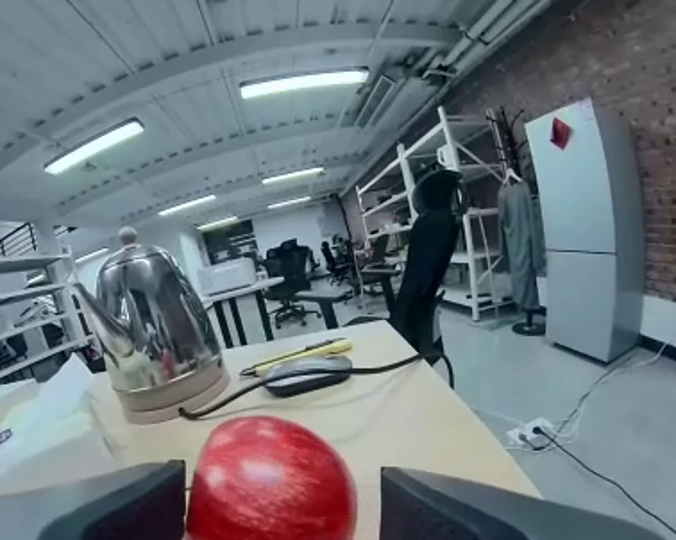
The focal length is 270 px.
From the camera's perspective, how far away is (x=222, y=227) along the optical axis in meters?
4.80

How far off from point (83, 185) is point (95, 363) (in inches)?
119.40

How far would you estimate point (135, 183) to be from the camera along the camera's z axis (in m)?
3.45

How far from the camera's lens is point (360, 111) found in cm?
380.3

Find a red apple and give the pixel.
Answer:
(269, 506)

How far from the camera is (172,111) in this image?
2.59m

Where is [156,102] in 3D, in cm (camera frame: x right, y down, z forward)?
(-172.5, -183.4, 228.2)

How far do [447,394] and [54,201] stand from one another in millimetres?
5346

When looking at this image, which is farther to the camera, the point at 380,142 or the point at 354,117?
the point at 380,142

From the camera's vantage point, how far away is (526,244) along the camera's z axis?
1.92 meters

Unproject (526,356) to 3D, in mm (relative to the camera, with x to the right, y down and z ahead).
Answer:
(1357, 536, 1715)

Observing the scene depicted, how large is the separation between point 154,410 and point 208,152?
427.9 centimetres

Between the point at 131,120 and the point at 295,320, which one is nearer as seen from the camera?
the point at 131,120

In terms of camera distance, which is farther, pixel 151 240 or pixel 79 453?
pixel 151 240

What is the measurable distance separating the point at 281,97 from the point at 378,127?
5.174 feet

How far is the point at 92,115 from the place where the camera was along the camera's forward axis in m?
1.72

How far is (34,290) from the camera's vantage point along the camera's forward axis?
1.98 metres

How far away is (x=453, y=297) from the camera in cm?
291.1
